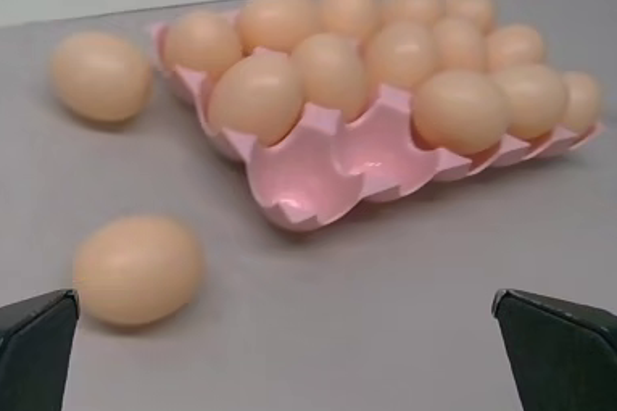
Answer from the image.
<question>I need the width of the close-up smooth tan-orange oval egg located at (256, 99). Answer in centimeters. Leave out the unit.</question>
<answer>3.8</answer>
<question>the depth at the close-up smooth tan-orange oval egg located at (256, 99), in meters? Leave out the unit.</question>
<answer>0.267</answer>
